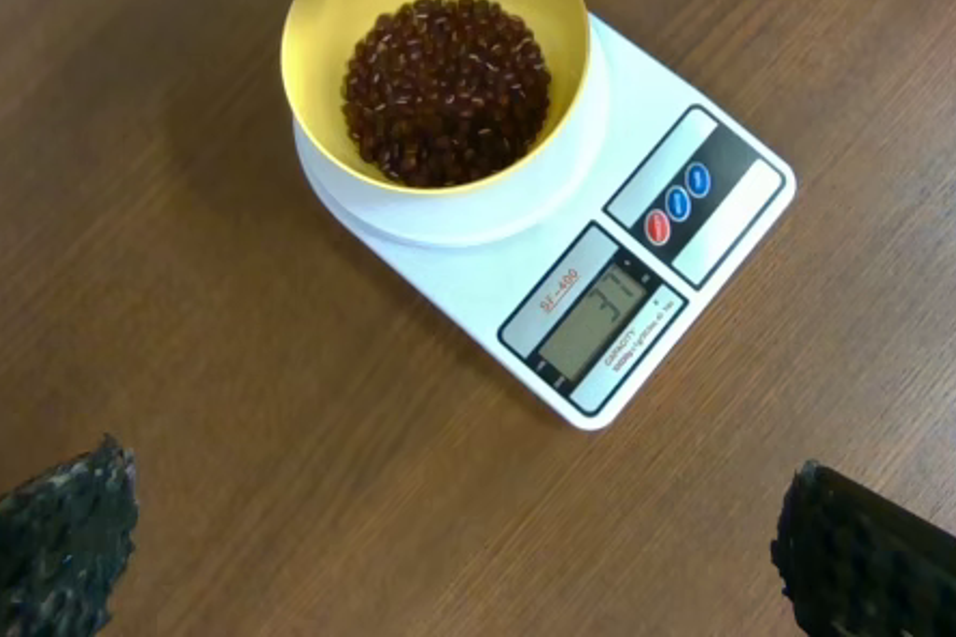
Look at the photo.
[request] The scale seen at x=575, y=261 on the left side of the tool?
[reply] no
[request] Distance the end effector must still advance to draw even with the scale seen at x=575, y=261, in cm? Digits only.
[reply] 20
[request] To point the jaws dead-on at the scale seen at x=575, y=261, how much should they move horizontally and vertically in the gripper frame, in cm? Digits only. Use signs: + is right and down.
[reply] (5, 7)
